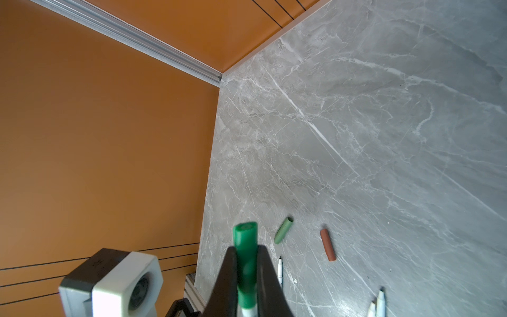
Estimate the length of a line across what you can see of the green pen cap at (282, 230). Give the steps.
True size ≈ 6.0 cm
Opposite edges: (275, 243), (290, 217)
Size in the image = √((290 - 275)² + (243 - 217)²) = 30 px
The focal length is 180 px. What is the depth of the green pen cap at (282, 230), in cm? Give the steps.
Depth = focal length · true size / size in the image = 180 · 6.0 / 30 = 36.0 cm
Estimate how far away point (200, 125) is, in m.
0.699
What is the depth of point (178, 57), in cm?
63.8
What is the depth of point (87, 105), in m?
0.498
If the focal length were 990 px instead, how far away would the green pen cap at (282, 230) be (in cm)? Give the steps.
Depth = focal length · true size / size in the image = 990 · 6.0 / 30 = 198.0 cm
